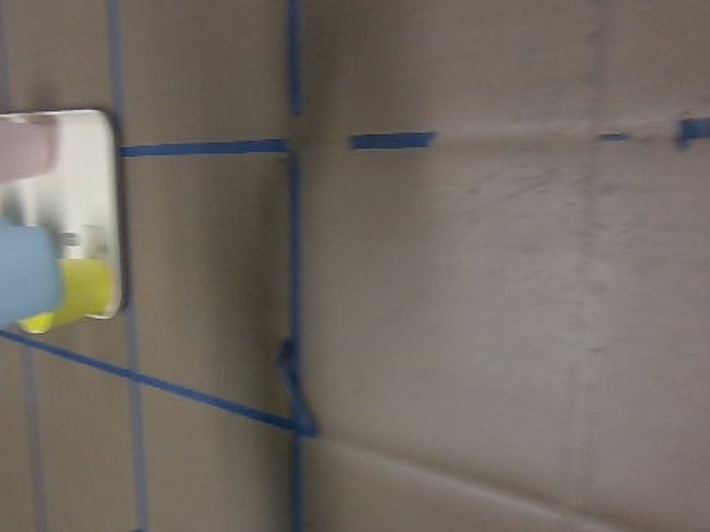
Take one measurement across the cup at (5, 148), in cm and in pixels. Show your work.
Actual size ≈ 6.7 cm
Opposite edges: (5, 118), (5, 181)
Size in the image = 181 - 118 = 63 px
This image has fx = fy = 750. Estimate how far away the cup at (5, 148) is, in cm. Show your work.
Depth = focal length * actual size / size in the image = 750 * 6.7 / 63 = 79.8 cm
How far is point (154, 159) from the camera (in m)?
0.719
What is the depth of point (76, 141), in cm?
81.0
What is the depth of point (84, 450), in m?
0.925
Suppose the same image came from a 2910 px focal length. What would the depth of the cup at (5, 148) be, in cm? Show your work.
Depth = focal length * actual size / size in the image = 2910 * 6.7 / 63 = 309.5 cm
